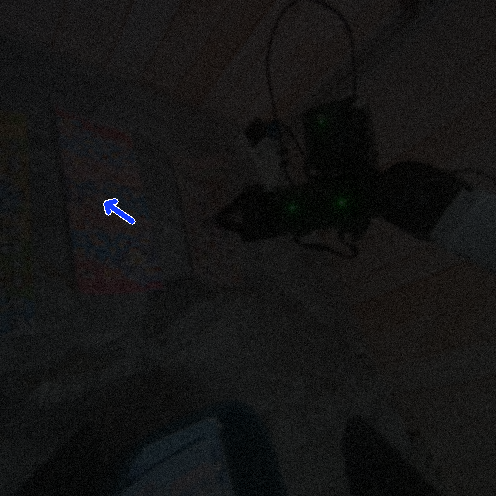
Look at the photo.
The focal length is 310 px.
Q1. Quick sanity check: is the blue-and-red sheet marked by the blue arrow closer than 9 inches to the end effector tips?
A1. No

